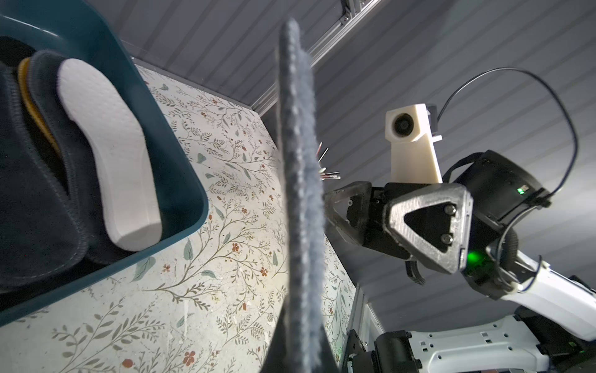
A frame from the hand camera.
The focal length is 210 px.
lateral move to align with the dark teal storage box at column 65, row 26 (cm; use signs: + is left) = +32
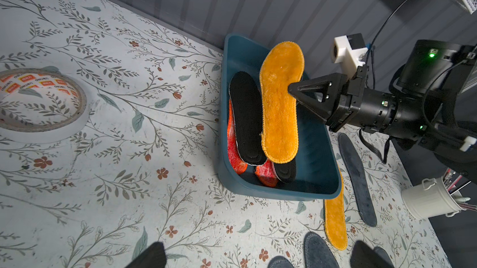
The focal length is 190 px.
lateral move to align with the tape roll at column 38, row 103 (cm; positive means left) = +28
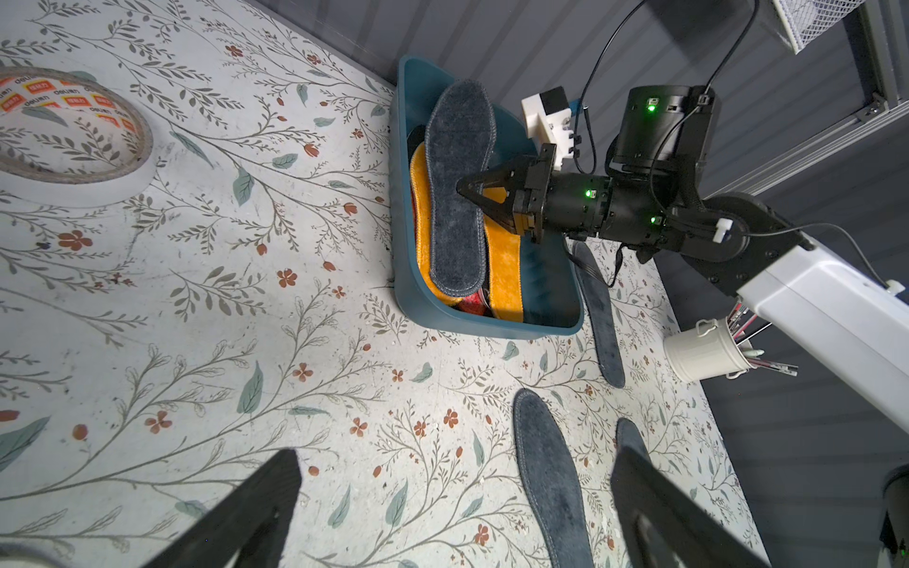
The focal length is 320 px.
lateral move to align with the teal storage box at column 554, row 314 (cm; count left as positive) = -13
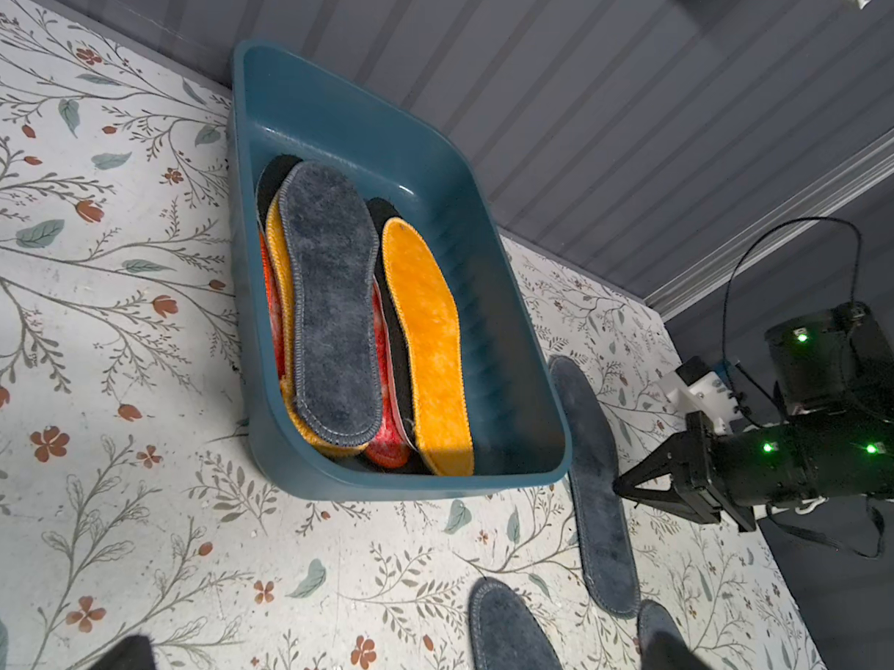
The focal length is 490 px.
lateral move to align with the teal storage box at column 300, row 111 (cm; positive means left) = +8
